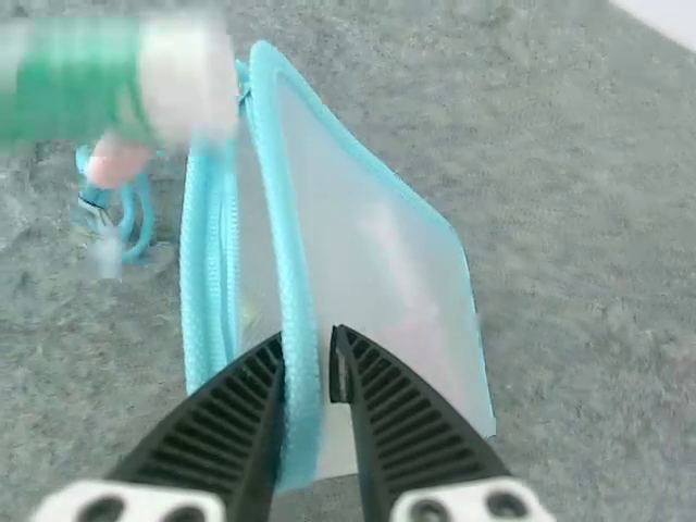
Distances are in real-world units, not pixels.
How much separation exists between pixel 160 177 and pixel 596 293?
0.283 metres

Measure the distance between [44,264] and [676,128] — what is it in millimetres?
457

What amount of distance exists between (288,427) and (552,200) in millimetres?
286

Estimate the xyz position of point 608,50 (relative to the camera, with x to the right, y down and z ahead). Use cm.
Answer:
(20.4, -17.3, 40.3)

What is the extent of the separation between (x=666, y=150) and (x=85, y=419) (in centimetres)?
43.5

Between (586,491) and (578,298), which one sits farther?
(578,298)

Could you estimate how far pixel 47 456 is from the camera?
0.215m

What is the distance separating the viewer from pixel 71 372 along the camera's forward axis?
226 mm

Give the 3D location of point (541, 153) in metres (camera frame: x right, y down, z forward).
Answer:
(0.130, -0.077, 0.351)

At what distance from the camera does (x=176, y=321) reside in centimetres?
24.6

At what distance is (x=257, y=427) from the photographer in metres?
0.095

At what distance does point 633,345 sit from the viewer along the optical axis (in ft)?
1.082

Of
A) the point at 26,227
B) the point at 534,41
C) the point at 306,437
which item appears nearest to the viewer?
the point at 306,437

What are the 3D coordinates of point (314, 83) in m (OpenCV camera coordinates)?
(-0.028, -0.112, 0.309)

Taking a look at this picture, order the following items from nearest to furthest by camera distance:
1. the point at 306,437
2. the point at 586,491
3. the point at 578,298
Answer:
1. the point at 306,437
2. the point at 586,491
3. the point at 578,298

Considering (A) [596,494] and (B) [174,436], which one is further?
(A) [596,494]

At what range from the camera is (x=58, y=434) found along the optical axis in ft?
0.717

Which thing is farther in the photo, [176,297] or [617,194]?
[617,194]

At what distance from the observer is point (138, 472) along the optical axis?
0.080 m

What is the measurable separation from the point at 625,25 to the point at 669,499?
14.57 inches

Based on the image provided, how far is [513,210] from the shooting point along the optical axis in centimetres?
33.0

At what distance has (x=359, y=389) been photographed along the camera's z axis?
0.107 m

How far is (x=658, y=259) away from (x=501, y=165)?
5.40 inches
